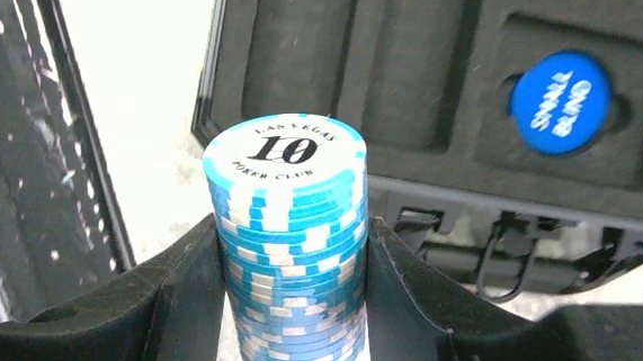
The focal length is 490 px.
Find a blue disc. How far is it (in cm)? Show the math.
Pixel: (560, 105)
Edges: (520, 134), (604, 71)
Apparent size = sqrt((604 - 520)^2 + (134 - 71)^2) = 105 px
Actual size ≈ 5.0 cm
Depth = focal length * actual size / apparent size = 490 * 5.0 / 105 = 23.3 cm
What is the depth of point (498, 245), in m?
0.257
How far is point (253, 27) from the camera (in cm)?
20.6
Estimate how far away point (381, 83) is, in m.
0.228
